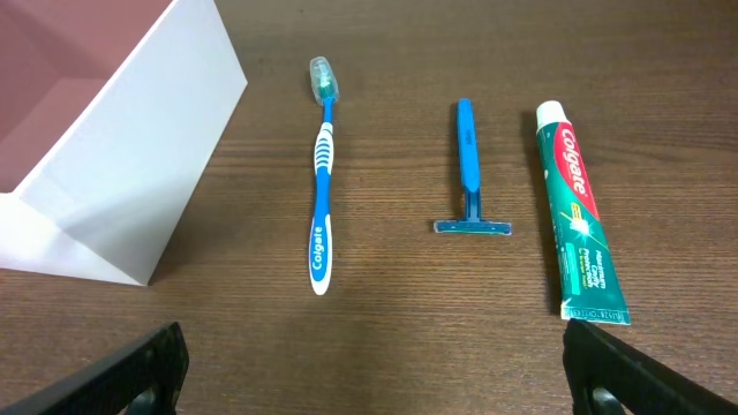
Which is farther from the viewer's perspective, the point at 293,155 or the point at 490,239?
the point at 293,155

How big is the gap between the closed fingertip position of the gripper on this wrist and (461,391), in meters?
0.11

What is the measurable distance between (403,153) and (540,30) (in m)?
0.19

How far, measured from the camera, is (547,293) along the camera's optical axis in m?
0.20

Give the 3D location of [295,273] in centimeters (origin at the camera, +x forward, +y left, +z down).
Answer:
(21.9, 4.1, 4.0)

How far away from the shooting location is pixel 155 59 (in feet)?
0.69

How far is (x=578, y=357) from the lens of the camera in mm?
88

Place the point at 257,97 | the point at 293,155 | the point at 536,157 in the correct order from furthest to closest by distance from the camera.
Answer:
the point at 257,97 → the point at 293,155 → the point at 536,157

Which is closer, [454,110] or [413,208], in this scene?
[413,208]

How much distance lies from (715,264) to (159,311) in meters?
0.31

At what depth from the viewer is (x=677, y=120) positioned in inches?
10.20

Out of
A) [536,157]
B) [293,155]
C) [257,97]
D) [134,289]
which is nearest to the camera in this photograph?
[134,289]

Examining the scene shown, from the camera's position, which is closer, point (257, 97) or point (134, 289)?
point (134, 289)

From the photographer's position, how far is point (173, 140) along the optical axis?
0.768 ft

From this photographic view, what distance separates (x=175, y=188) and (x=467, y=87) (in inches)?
8.99

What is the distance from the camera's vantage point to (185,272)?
0.23 metres

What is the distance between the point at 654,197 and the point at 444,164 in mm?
128

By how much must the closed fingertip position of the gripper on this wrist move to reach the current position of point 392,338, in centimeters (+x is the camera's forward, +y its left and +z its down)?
(9.9, -1.4, 3.4)

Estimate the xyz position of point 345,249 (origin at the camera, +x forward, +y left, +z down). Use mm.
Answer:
(225, 12, 26)

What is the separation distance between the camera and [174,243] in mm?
239

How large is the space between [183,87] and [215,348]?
6.39 inches

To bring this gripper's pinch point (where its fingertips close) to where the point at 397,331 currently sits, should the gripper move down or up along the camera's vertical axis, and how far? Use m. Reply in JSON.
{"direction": "down", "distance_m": 0.031}

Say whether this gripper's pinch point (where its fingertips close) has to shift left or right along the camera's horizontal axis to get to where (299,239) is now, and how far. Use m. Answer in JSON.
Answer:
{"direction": "left", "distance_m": 0.041}

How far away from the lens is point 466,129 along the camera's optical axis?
252 mm

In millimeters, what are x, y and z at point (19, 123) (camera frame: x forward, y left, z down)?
(318, 298, -71)

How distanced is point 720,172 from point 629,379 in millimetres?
241

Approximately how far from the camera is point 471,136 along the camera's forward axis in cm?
24.7
